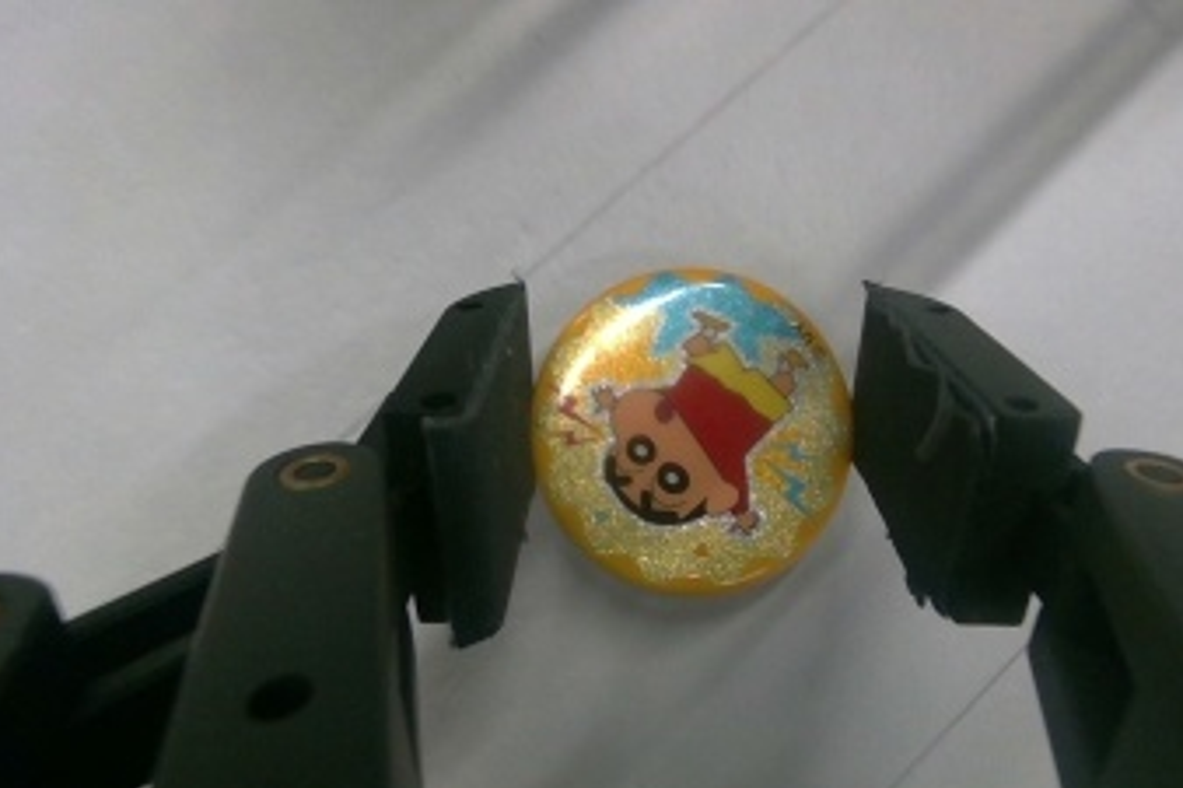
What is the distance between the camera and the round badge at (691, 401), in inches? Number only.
3.6
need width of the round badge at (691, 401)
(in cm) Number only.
3.9
